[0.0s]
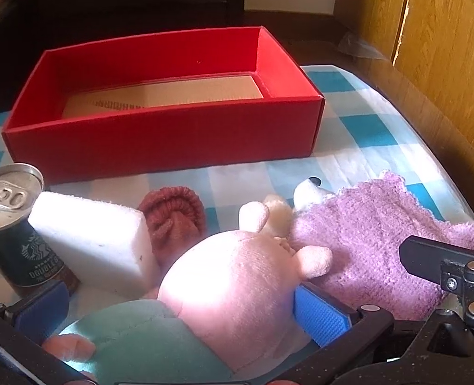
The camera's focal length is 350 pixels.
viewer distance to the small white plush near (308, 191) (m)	0.23
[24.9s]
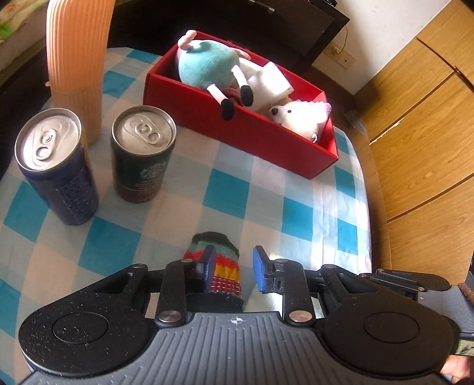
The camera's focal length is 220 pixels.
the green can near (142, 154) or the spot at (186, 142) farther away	spot at (186, 142)
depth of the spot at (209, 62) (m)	0.21
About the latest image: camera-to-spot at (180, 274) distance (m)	0.09
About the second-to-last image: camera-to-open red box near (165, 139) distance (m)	0.29
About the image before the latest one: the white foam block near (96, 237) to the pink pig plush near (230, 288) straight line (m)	0.07
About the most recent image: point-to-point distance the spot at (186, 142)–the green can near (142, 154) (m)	0.14
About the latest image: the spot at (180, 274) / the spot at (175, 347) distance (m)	0.04
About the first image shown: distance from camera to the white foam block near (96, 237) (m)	0.15
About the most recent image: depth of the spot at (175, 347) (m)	0.05
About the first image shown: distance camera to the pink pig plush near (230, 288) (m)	0.14
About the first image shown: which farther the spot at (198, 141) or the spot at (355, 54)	spot at (355, 54)
